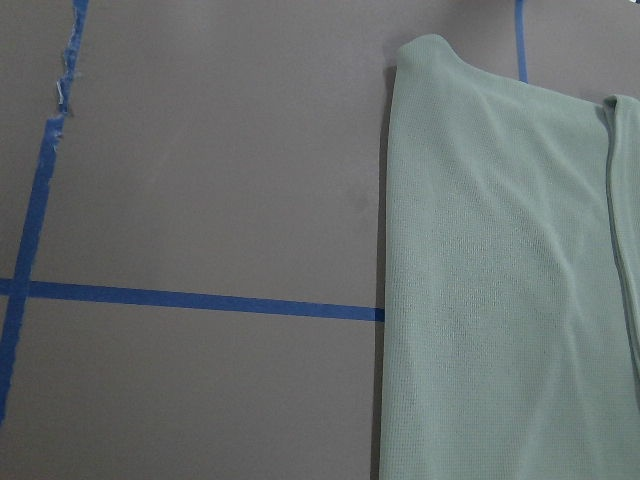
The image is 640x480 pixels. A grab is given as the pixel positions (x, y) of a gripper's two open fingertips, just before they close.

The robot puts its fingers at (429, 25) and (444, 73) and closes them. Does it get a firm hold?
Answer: Yes

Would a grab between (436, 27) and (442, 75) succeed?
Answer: Yes

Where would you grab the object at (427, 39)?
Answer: [[425, 23], [425, 74]]

